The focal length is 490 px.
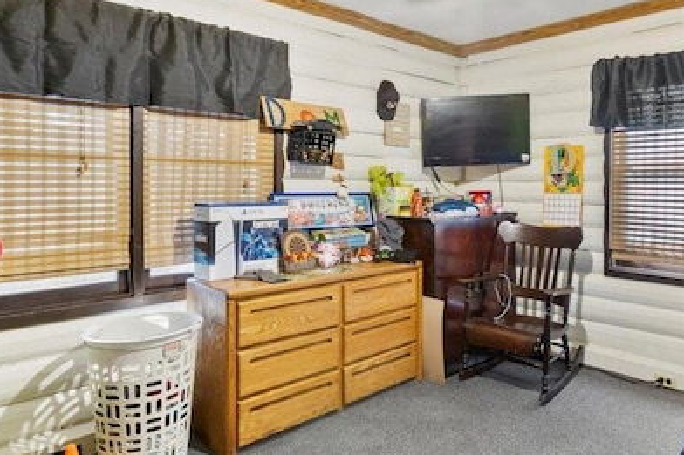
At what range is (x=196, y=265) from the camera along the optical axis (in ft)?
9.22

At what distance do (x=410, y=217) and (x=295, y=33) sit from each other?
1.48m

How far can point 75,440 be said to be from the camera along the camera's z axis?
263cm

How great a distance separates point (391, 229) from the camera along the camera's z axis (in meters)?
3.40

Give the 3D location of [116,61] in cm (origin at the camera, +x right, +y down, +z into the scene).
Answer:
(-110, -83, 254)

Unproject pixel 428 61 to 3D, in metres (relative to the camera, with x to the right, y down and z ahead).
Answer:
(0.74, -1.41, 3.96)

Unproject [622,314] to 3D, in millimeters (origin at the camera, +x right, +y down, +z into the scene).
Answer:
(1933, 602, 3166)

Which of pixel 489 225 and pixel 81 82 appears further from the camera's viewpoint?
pixel 489 225

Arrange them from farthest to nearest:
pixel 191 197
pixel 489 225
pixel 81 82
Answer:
pixel 489 225 → pixel 191 197 → pixel 81 82

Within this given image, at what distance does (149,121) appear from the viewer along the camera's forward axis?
8.95ft

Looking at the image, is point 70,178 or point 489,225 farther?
point 489,225

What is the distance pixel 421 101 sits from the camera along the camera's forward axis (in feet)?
12.9

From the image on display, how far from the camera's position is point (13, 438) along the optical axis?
8.11 ft

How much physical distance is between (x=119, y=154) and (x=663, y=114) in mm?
3203

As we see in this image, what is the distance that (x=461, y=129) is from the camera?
3798 mm

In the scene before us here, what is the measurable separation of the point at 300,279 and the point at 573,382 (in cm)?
195

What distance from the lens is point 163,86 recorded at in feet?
8.80

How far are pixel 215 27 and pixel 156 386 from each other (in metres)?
1.91

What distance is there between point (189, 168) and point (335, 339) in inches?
50.1

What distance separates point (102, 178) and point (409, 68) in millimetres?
2368

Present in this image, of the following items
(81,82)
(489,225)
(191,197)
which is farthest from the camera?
(489,225)

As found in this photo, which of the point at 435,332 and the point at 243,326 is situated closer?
the point at 243,326

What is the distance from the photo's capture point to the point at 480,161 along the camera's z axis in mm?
3724
